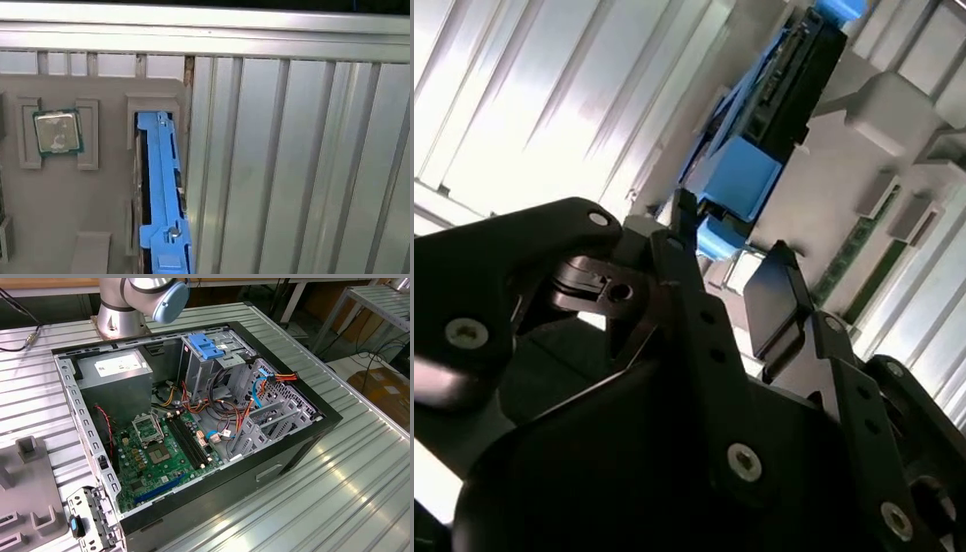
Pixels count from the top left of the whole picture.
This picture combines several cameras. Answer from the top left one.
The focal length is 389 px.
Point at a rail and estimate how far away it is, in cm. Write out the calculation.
Pixel: (154, 31)
Edge pixels: (152, 52), (153, 7)
Size in the image = √((153 - 152)² + (52 - 7)²) = 45 px
Actual size ≈ 3.4 cm
Depth = focal length × actual size / size in the image = 389 × 3.4 / 45 = 29.4 cm
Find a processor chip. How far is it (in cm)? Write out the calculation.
Pixel: (57, 132)
Edge pixels: (35, 134), (80, 130)
Size in the image = √((80 - 35)² + (134 - 130)²) = 45 px
Actual size ≈ 3.5 cm
Depth = focal length × actual size / size in the image = 389 × 3.5 / 45 = 30.3 cm
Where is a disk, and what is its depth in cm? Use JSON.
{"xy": [160, 195], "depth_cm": 21.4}
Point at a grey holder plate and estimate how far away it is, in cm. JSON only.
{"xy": [34, 232], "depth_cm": 35.5}
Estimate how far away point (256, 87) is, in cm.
32.9
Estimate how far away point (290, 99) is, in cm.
33.4
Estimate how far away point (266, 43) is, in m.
0.315
